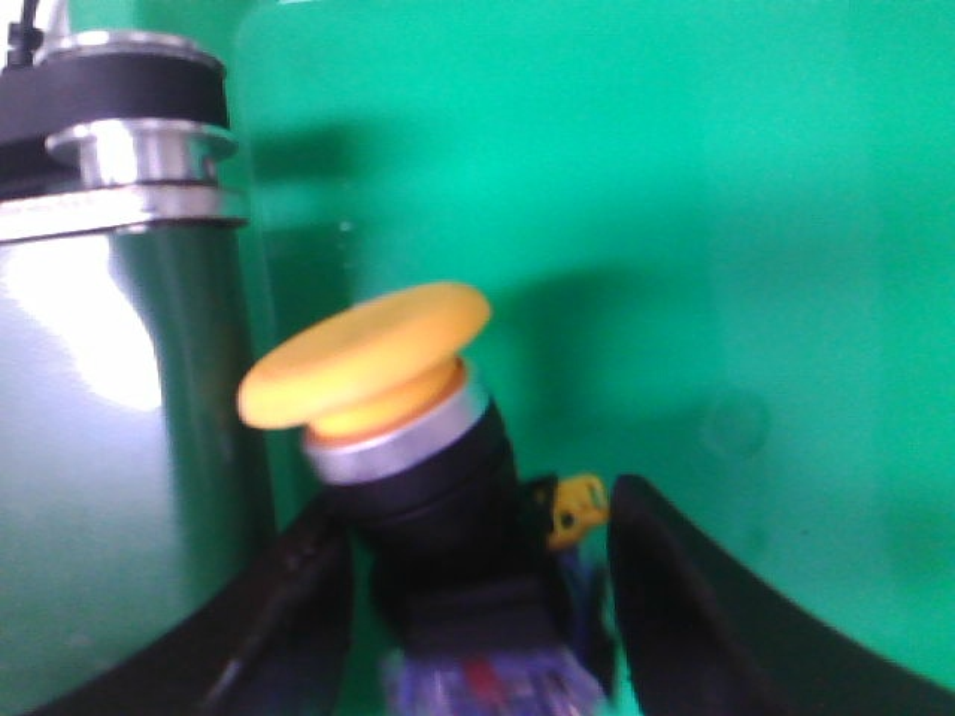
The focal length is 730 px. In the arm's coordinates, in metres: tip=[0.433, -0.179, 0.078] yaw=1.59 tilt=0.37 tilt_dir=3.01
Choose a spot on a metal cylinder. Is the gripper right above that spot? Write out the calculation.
Metal cylinder: at (106, 404)
Going straight down, the gripper lands at: (491, 542)
Error right in the picture ≈ -0.057 m
Error up in the picture ≈ 0.024 m
Picture right, in the arm's axes = (cos(yaw), sin(yaw)) = (cos(1.59), sin(1.59)) = (-0.019, 1.000)
Picture up, in the arm's axes = (-sin(yaw), cos(yaw)) = (-1.000, -0.019)
Move = error right × picture right + error up × picture up = -0.057 × (-0.019, 1.000) + 0.024 × (-1.000, -0.019) = (-0.023, -0.057) m
Target = tip + move = (0.433, -0.179) + (-0.023, -0.057) = (0.410, -0.236) m
Length of the move = √((-0.023)² + (-0.057)²) = 0.061 m
Lined up (within 0.02 m)? 0.061 ≥ 0.02, so no
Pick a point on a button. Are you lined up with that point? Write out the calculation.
Button: at (388, 404)
Going straight down, the gripper lands at: (491, 542)
Error right in the picture ≈ -0.014 m
Error up in the picture ≈ 0.024 m
Picture right, in the arm's axes = (cos(yaw), sin(yaw)) = (cos(1.59), sin(1.59)) = (-0.019, 1.000)
Picture up, in the arm's axes = (-sin(yaw), cos(yaw)) = (-1.000, -0.019)
Move = error right × picture right + error up × picture up = -0.014 × (-0.019, 1.000) + 0.024 × (-1.000, -0.019) = (-0.024, -0.014) m
Target = tip + move = (0.433, -0.179) + (-0.024, -0.014) = (0.409, -0.193) m
Length of the move = √((-0.024)² + (-0.014)²) = 0.028 m
Lined up (within 0.02 m)? 0.028 ≥ 0.02, so no
